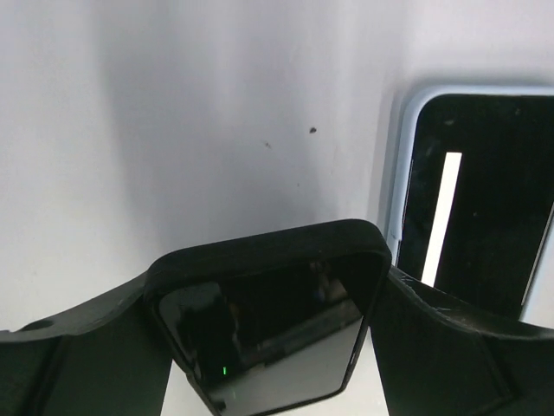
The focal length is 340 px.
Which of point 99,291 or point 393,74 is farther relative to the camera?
point 99,291

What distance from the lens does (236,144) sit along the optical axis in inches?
6.08

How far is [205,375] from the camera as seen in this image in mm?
132

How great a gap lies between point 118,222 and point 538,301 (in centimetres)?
22.6

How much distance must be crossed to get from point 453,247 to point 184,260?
127 millimetres

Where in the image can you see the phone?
(493,191)

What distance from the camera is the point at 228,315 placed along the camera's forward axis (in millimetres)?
107

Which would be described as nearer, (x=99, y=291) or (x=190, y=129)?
(x=190, y=129)

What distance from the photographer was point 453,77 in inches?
5.61

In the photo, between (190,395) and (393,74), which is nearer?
(393,74)

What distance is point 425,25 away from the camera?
5.35 inches

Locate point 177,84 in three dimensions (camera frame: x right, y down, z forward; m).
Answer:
(-0.044, -0.055, 0.146)

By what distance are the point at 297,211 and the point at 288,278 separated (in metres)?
0.069

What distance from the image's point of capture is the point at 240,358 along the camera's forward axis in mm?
127

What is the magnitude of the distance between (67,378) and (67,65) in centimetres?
13.4

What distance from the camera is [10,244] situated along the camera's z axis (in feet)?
0.574

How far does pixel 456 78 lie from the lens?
0.468 ft

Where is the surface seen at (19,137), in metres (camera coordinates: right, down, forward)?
(-0.121, -0.034, 0.155)
